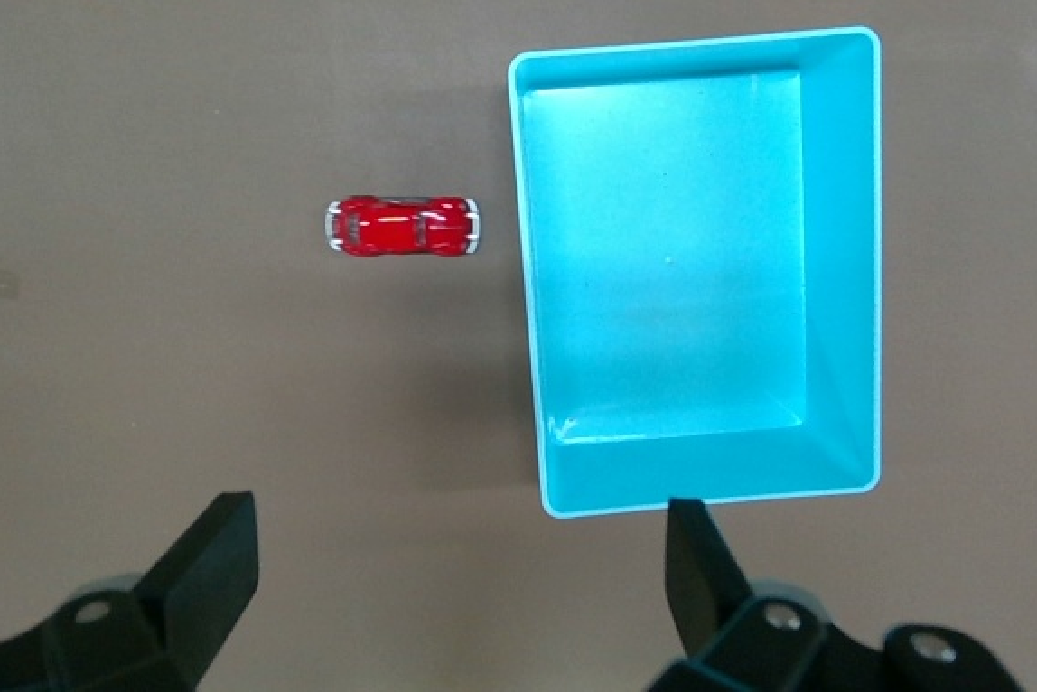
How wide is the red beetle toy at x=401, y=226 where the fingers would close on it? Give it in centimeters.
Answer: 4.0 centimetres
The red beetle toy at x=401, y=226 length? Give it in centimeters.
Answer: 11.7 centimetres
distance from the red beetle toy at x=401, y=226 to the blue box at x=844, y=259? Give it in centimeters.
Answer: 32.0 centimetres
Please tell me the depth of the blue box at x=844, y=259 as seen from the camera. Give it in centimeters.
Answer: 50.3 centimetres
